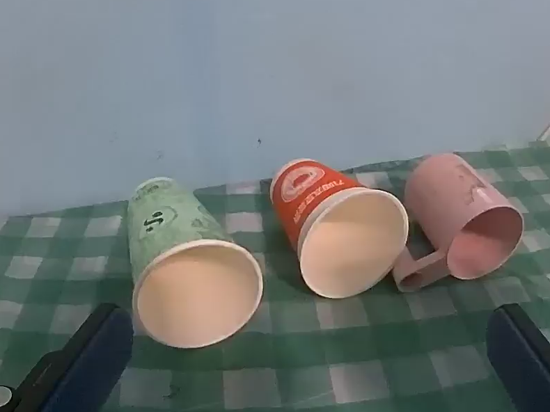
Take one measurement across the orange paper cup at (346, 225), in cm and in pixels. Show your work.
Physical size ≈ 10.9 cm
Edges: (320, 162), (371, 285)
Size in the image = √((371 - 320)² + (285 - 162)²) = 133 px
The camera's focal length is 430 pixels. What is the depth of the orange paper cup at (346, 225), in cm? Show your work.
Depth = focal length · physical size / size in the image = 430 · 10.9 / 133 = 35.2 cm
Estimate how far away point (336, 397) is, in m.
0.250
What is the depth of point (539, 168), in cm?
48.8
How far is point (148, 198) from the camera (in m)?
0.322
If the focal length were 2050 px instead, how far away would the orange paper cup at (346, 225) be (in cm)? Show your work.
Depth = focal length · physical size / size in the image = 2050 · 10.9 / 133 = 168.0 cm
